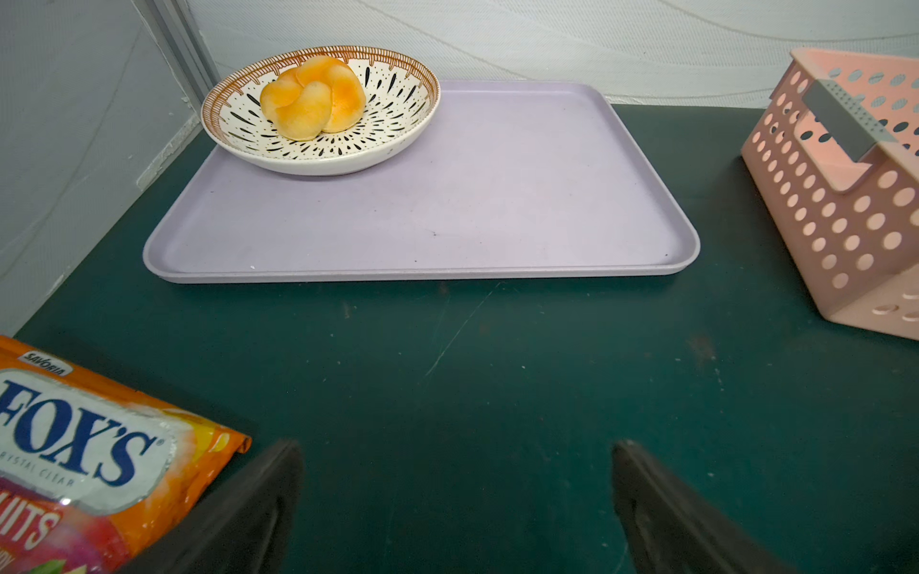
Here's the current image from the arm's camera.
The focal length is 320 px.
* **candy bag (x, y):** <89, 448>
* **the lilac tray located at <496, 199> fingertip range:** 202 mm
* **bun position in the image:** <314, 96>
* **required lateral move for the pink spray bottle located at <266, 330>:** not in the image
